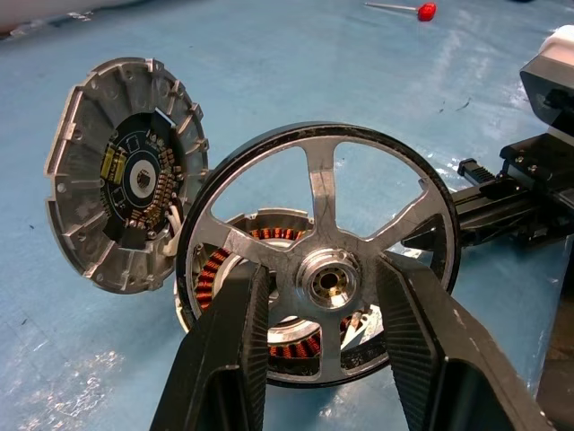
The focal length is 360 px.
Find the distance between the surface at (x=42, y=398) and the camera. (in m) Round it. About 0.17 m.
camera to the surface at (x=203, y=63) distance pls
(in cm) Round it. About 39 cm from the camera.
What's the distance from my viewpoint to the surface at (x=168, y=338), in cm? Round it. The depth is 19 cm.
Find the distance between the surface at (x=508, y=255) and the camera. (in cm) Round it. That's 24 cm.
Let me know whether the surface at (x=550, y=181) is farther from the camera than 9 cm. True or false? True
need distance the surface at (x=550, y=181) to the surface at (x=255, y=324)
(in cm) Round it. It's about 19 cm.
